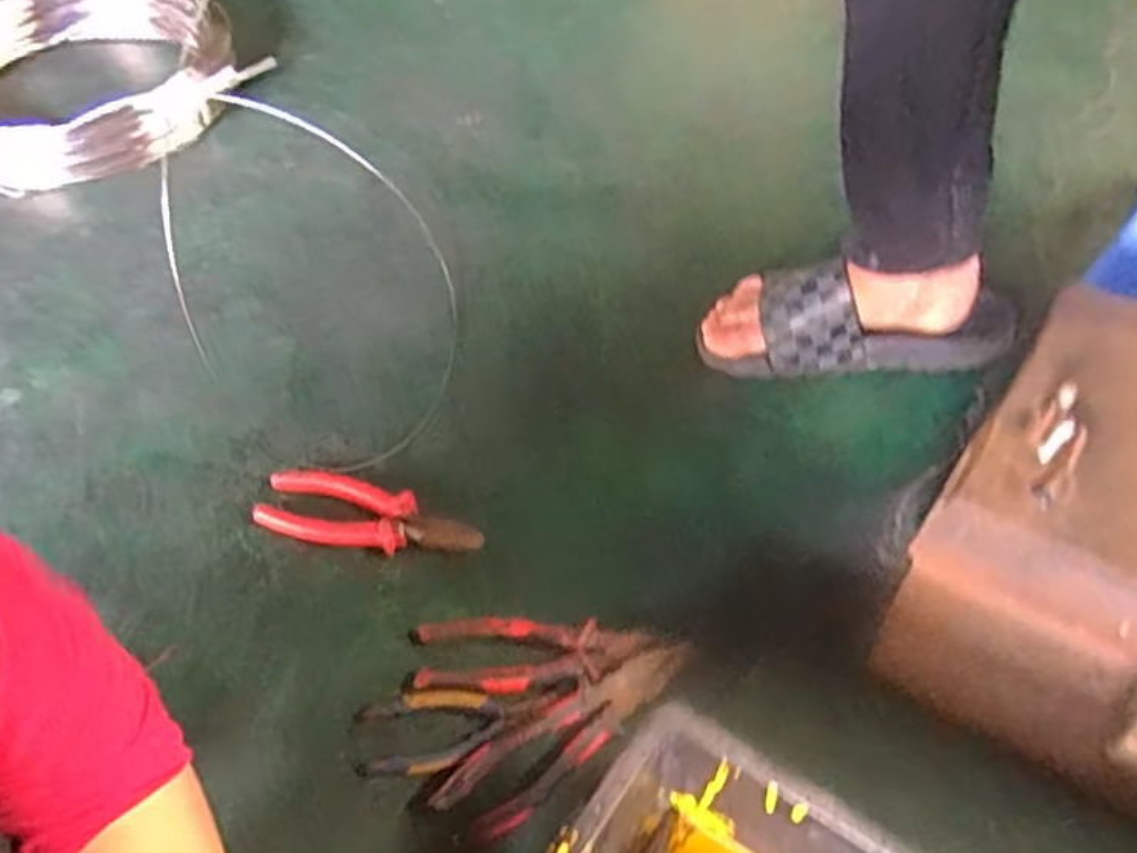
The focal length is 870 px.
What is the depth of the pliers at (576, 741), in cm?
58.5
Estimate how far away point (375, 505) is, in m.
0.69
